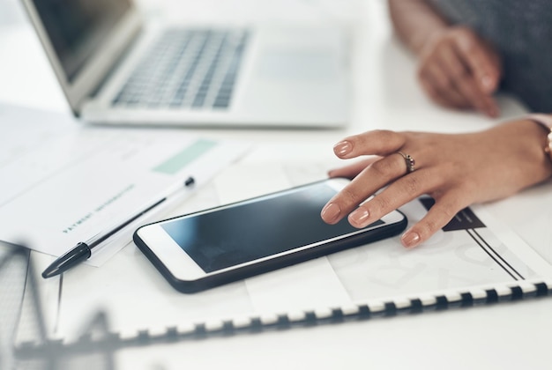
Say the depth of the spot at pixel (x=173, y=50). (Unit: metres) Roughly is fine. 0.73 metres
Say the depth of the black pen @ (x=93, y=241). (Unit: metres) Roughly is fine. 0.44 metres
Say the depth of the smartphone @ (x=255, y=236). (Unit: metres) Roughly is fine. 0.44 metres
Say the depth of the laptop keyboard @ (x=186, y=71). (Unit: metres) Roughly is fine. 0.67 metres
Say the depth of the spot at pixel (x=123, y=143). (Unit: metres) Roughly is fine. 0.57 metres
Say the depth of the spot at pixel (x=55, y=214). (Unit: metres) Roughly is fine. 0.48 metres
